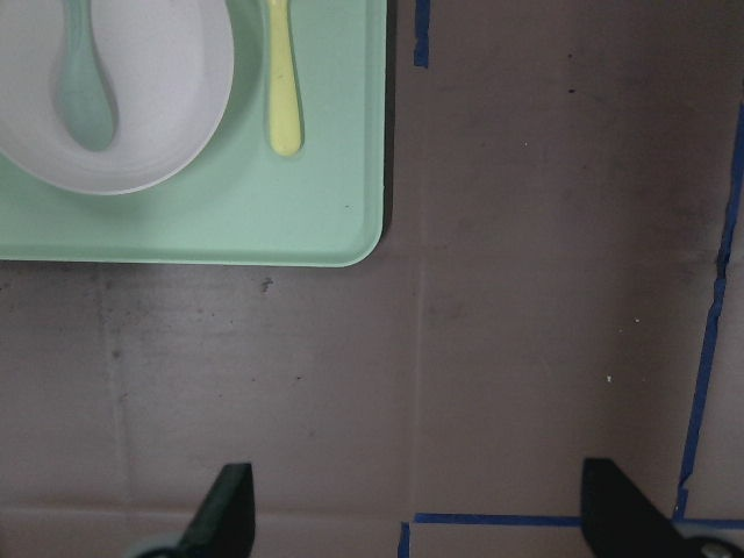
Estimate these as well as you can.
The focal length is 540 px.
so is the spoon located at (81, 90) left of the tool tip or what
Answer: yes
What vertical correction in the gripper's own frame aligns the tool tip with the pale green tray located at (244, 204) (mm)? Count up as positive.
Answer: 89
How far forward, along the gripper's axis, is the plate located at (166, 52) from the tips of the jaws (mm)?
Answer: 238
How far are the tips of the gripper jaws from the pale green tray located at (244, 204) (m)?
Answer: 0.291
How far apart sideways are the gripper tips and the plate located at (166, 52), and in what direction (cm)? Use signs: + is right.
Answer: -16.0
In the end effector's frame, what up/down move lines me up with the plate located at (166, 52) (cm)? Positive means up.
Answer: 19.4
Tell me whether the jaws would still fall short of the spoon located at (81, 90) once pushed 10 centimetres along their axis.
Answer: yes
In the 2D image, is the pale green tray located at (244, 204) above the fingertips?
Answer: yes
